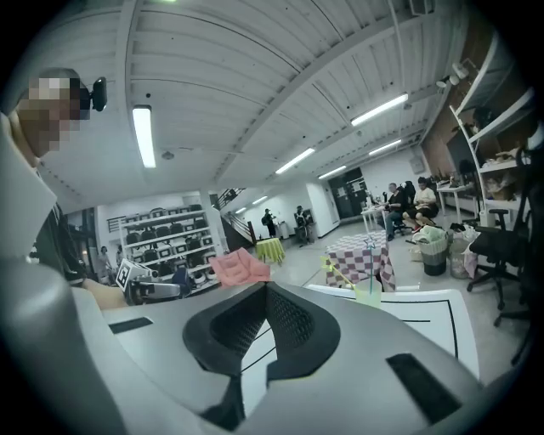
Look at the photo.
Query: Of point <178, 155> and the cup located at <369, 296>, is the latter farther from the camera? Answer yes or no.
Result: no
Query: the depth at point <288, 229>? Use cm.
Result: 546.6
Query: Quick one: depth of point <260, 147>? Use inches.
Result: 112.8
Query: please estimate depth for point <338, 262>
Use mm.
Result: 1255
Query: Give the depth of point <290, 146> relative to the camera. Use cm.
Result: 316.3
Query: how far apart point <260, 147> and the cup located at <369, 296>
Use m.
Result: 3.268
